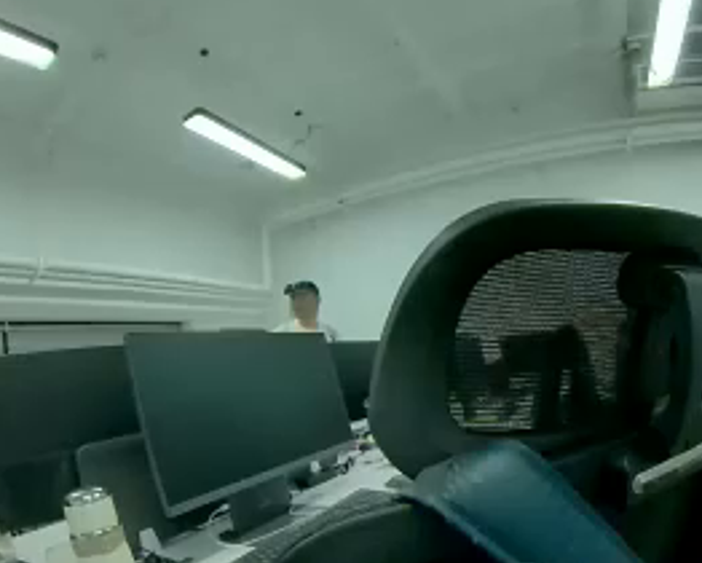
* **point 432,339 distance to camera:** 22 centimetres.
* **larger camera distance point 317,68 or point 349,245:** Point 349,245.
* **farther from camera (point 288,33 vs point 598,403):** Point 288,33.
